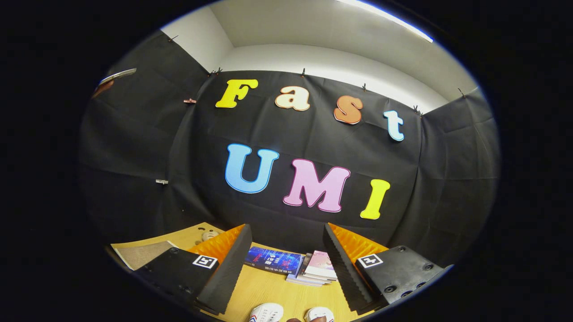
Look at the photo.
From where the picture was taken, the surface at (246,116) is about 928 mm away.
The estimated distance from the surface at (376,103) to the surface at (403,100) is 367 mm.
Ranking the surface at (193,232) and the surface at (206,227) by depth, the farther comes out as the surface at (206,227).
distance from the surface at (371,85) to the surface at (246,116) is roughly 1065 mm
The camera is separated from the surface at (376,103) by 867 mm.
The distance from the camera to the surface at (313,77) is 929 mm.
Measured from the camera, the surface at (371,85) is 918 mm away.
